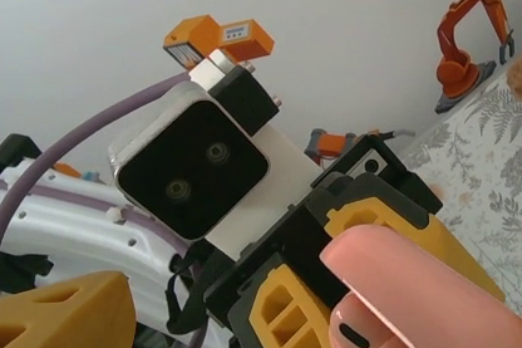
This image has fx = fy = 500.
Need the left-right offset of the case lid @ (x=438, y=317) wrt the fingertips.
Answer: Right 19 mm
